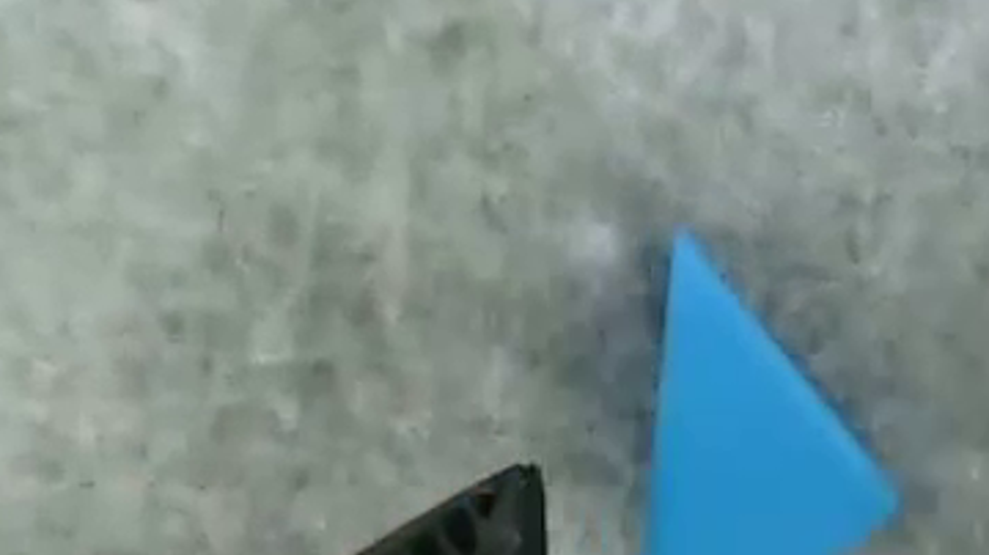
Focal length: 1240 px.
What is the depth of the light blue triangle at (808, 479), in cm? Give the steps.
True size ~ 2.5 cm
Edges: (650, 465), (897, 487)
Size in pixels = sqrt((897 - 650)**2 + (487 - 465)**2) = 248 px
Depth = focal length * true size / size in pixels = 1240 * 2.5 / 248 = 12.5 cm
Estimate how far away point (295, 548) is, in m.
0.134
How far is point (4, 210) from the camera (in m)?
0.130
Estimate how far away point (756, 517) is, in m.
0.123
